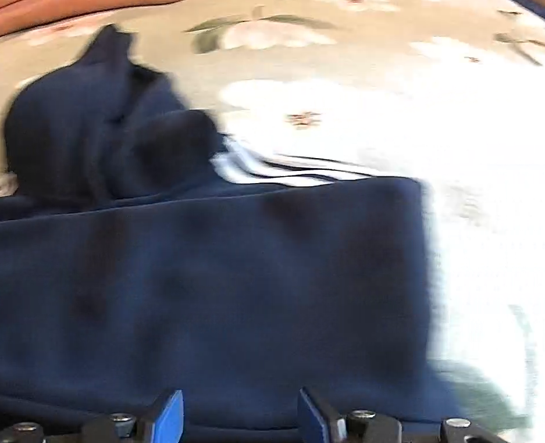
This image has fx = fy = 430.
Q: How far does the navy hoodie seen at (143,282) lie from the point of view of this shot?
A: ~10.8 in
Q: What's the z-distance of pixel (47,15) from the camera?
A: ~31.2 in
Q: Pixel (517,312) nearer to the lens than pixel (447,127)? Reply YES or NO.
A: YES
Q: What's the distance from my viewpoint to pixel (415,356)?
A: ~8.8 in
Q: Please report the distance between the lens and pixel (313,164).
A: ~14.9 in
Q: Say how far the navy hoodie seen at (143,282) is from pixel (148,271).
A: ~0.3 in
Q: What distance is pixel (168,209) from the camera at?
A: ~12.4 in
